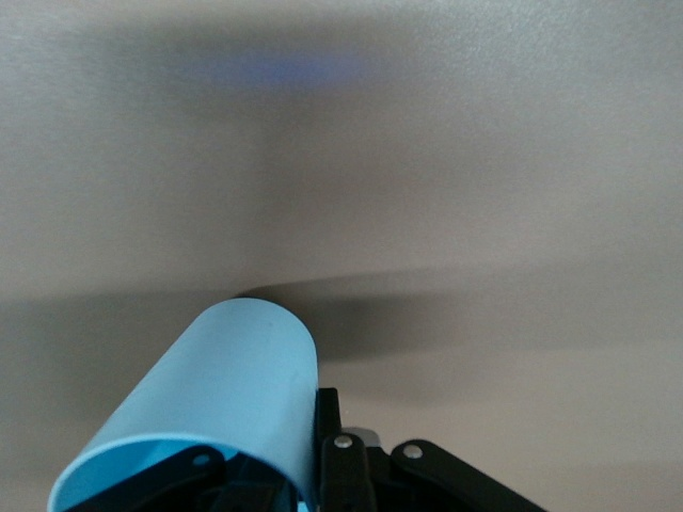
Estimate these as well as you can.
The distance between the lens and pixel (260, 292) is 18 cm.
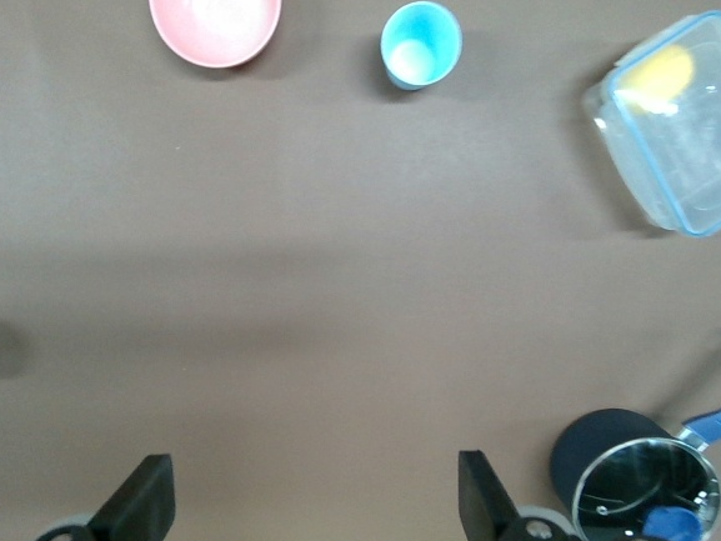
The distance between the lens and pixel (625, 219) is 59 cm.
